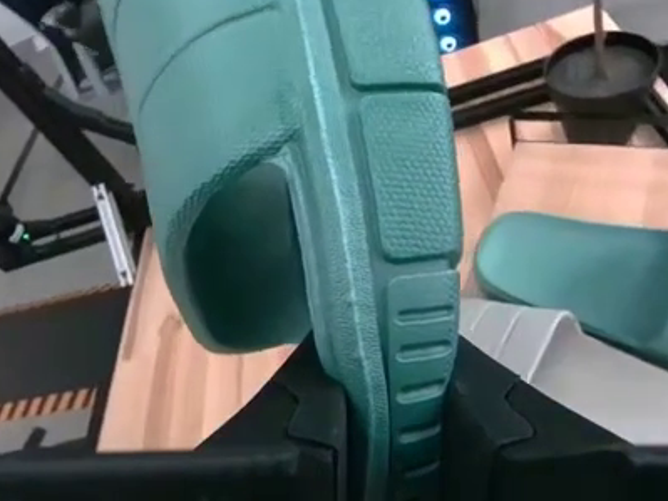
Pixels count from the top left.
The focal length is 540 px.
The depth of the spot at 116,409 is 67 cm.
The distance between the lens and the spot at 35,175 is 294 cm.
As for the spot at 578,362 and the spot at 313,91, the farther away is the spot at 578,362.
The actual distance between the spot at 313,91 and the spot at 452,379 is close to 4 cm.
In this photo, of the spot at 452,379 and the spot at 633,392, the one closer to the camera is the spot at 452,379.
